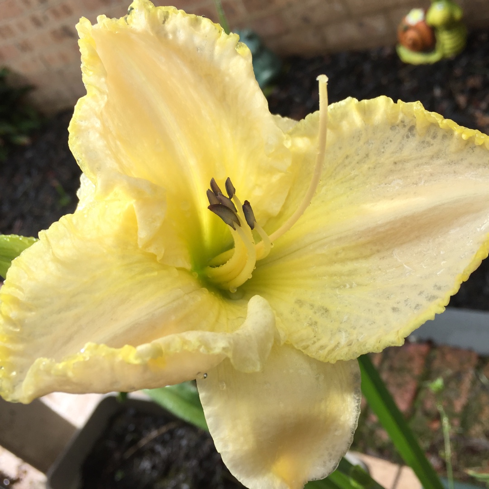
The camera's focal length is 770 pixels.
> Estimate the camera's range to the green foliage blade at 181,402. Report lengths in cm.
Approx. 39.8 centimetres
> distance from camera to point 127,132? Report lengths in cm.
Approx. 34.1 centimetres
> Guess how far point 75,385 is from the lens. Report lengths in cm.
Approx. 28.9 centimetres
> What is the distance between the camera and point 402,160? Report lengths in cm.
Approx. 34.7 centimetres
